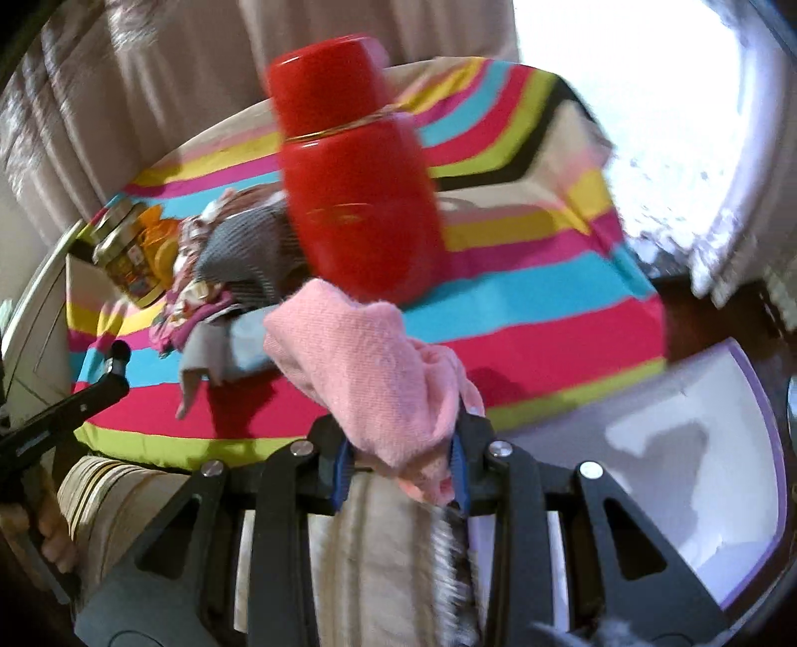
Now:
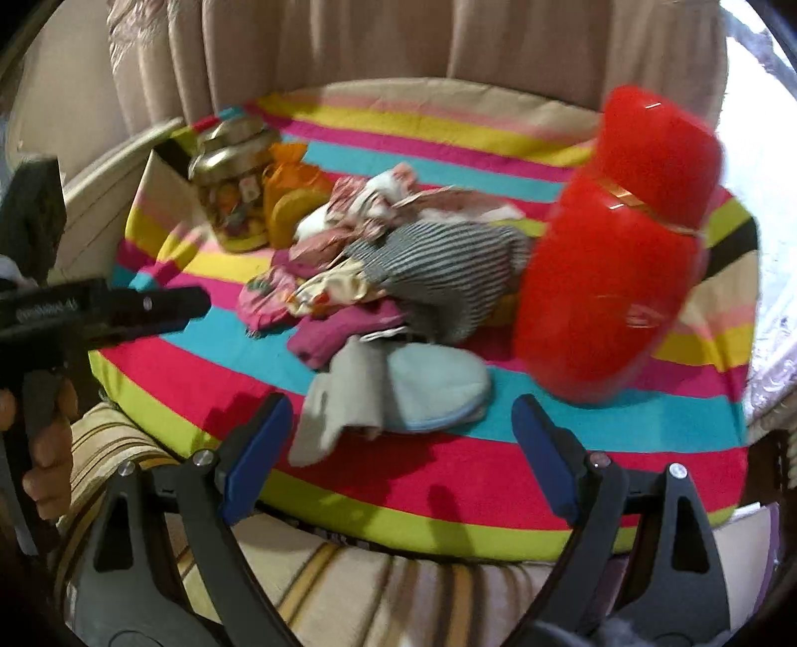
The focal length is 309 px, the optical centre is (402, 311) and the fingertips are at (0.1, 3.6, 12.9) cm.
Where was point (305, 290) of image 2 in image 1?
[177, 307]
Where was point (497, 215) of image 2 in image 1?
[279, 195]
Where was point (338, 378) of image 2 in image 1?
[185, 352]
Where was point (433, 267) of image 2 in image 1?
[218, 253]
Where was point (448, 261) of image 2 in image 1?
[226, 245]
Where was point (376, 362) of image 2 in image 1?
[217, 334]
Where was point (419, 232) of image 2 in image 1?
[216, 233]
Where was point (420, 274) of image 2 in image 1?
[212, 262]
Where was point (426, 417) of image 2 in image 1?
[253, 358]
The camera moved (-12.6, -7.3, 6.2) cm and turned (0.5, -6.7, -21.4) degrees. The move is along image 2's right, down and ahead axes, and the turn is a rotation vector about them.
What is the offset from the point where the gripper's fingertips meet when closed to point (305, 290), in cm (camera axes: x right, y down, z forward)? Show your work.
In image 1: (177, 307)
Lens distortion: too large to triangulate
Depth ~ 25.9 cm
Right of the camera ~ -8.5 cm
Down from the camera ~ -1.8 cm
From the fingertips = (right, down, depth) - fingertips = (-8.5, -1.8, 25.9) - (0.1, 3.6, 12.9) = (-8.6, -5.4, 13.0) cm
Would closing now pinch that exact spot? no
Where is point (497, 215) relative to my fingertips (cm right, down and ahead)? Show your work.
In image 1: (279, 195)
Lens distortion: too large to triangulate
Depth ~ 25.3 cm
Right of the camera ~ 8.4 cm
Down from the camera ~ -8.4 cm
From the fingertips = (right, down, depth) - fingertips = (8.4, -8.4, 25.3) - (0.1, 3.6, 12.9) = (8.3, -12.0, 12.4) cm
Would closing now pinch that exact spot? no
